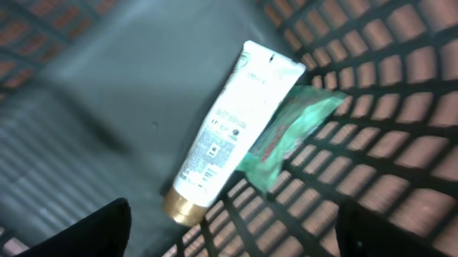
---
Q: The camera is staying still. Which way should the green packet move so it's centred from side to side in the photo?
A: left
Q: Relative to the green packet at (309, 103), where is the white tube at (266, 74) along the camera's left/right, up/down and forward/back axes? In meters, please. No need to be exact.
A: left by 0.04 m; up by 0.03 m; forward by 0.02 m
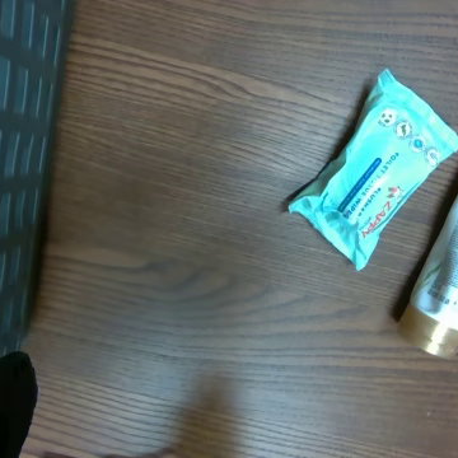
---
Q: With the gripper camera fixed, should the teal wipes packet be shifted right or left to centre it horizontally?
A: left
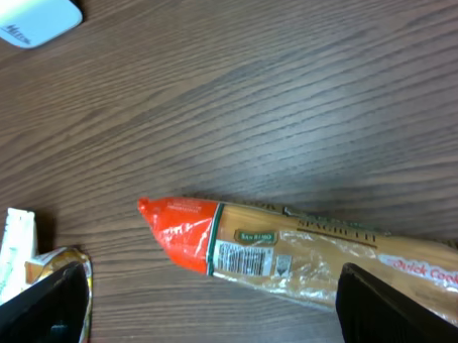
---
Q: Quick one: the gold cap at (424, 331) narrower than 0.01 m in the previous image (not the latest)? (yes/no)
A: no
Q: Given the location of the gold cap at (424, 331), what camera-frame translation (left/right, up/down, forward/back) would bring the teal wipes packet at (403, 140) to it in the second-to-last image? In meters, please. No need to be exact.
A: right by 0.02 m; down by 0.14 m; forward by 0.01 m
